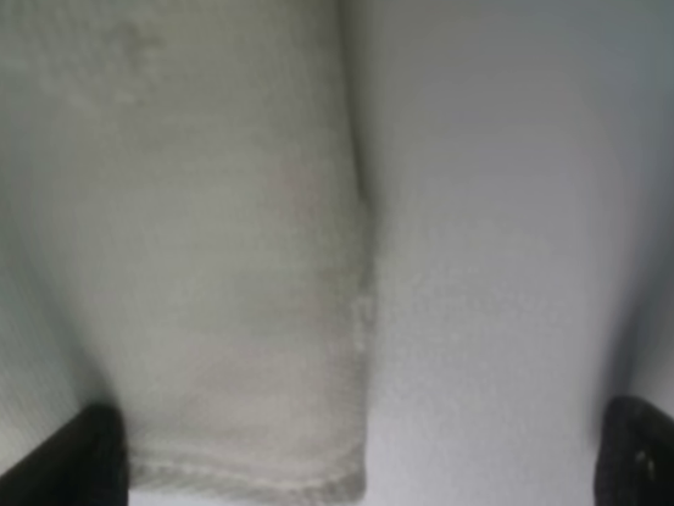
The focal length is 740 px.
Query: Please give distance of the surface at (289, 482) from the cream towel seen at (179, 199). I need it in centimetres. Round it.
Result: Roughly 5 centimetres in a straight line.
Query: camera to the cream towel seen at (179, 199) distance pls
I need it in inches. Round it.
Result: Roughly 4 inches from the viewpoint.
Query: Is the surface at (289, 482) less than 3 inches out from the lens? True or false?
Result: False.
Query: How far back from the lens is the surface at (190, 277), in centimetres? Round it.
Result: 11 centimetres, roughly.
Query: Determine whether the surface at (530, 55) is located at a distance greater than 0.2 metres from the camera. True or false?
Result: False.
